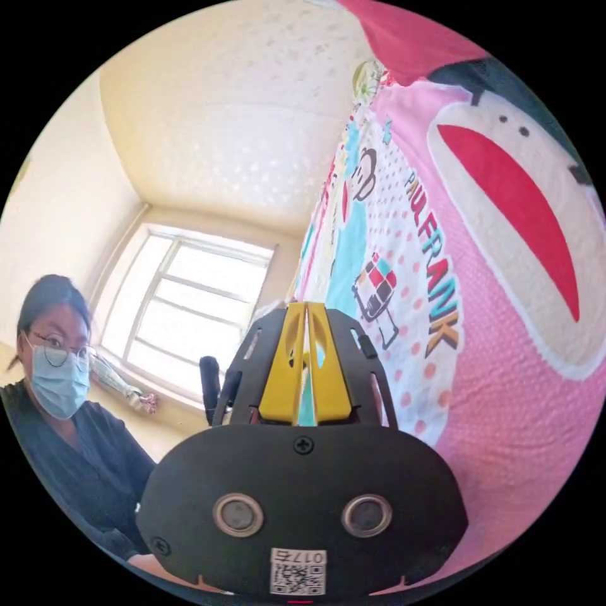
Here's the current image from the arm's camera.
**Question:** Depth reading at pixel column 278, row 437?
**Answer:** 1.8 in

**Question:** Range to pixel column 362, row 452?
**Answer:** 1.6 in

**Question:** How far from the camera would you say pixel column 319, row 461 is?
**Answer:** 1.6 in

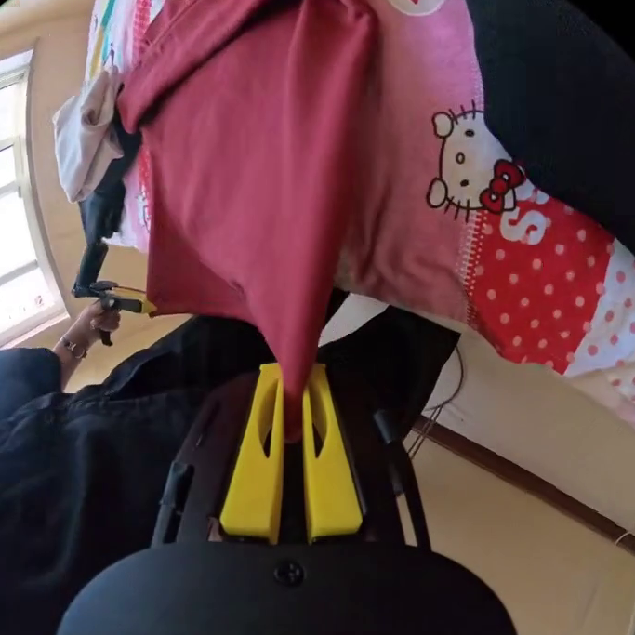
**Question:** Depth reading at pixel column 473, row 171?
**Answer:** 7.4 in

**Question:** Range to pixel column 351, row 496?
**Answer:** 2.3 in

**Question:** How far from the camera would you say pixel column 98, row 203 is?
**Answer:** 18.7 in

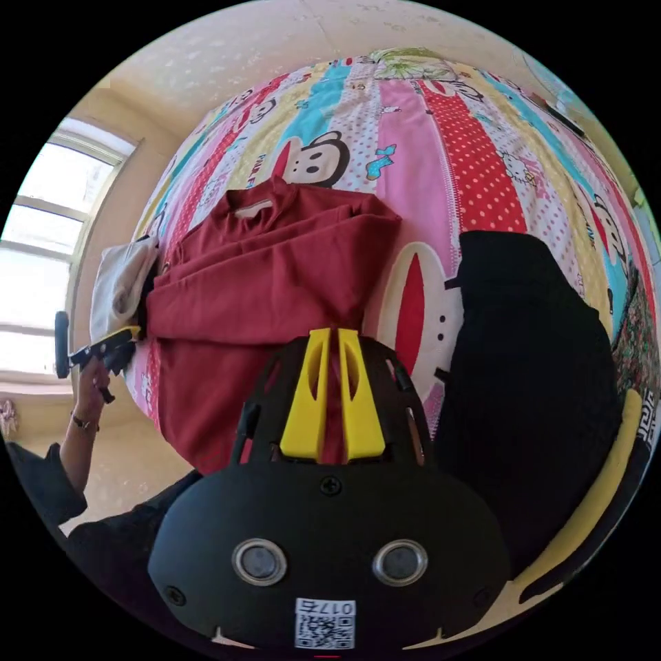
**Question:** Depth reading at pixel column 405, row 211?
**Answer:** 9.1 in

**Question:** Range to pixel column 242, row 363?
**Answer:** 11.3 in

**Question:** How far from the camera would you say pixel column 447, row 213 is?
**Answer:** 8.1 in

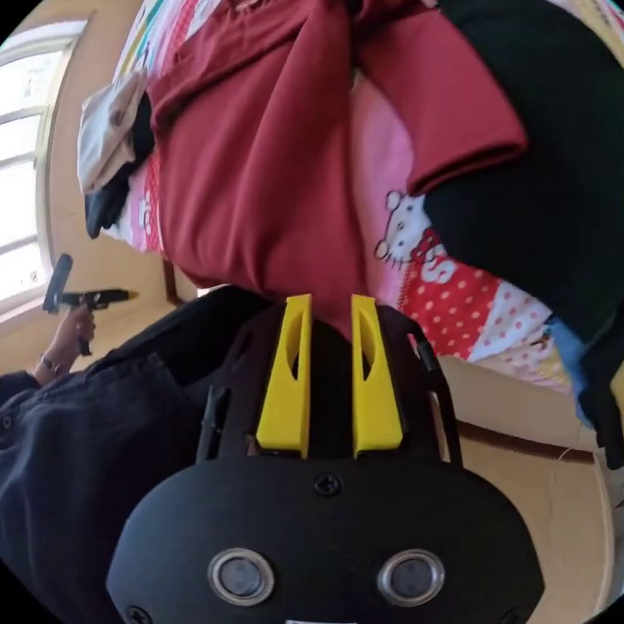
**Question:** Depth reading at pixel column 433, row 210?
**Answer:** 9.1 in

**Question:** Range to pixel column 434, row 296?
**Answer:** 10.9 in

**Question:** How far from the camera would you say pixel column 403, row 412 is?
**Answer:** 2.6 in

